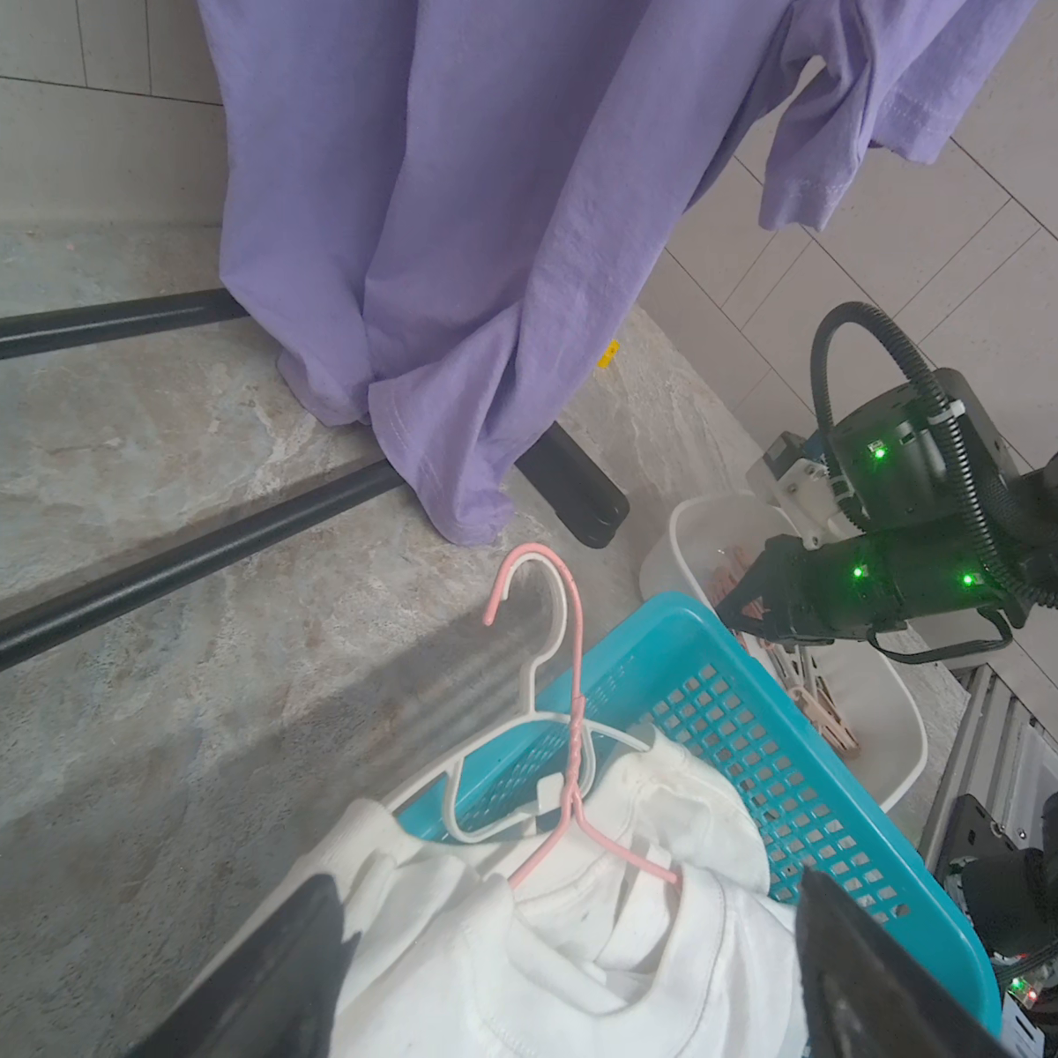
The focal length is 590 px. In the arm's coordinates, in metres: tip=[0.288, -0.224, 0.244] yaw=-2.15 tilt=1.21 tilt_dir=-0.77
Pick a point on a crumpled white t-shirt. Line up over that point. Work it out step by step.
Crumpled white t-shirt: pixel (445, 951)
Going straight down, the gripper lands at: (404, 972)
Gap right in the picture ≈ 0.012 m
Gap up in the picture ≈ 0.005 m
Picture right, in the arm's axes = (cos(yaw), sin(yaw)) = (cos(-2.15), sin(-2.15)) = (-0.547, -0.837)
Picture up, in the arm's axes = (-sin(yaw), cos(yaw)) = (0.837, -0.547)
Move = gap right × picture right + gap up × picture up = 0.012 × (-0.547, -0.837) + 0.005 × (0.837, -0.547) = (-0.002, -0.013) m
Goal = tip + move = (0.288, -0.224) + (-0.002, -0.013) = (0.286, -0.237) m
Length of the move = √((-0.002)² + (-0.013)²) = 0.013 m
Lined up before the move (within 0.02 m)? 0.013 < 0.02, so yes
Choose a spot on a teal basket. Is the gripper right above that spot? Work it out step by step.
Teal basket: pixel (721, 734)
Going straight down, the gripper lands at: (404, 972)
Gap right in the picture ≈ 0.184 m
Gap up in the picture ≈ 0.125 m
Picture right, in the arm's axes = (cos(yaw), sin(yaw)) = (cos(-2.15), sin(-2.15)) = (-0.547, -0.837)
Picture up, in the arm's axes = (-sin(yaw), cos(yaw)) = (0.837, -0.547)
Move = gap right × picture right + gap up × picture up = 0.184 × (-0.547, -0.837) + 0.125 × (0.837, -0.547) = (0.004, -0.222) m
Goal = tip + move = (0.288, -0.224) + (0.004, -0.222) = (0.292, -0.446) m
Length of the move = √(0.004² + (-0.222)²) = 0.222 m
Lined up (within 0.02 m)? 0.222 ≥ 0.02, so no
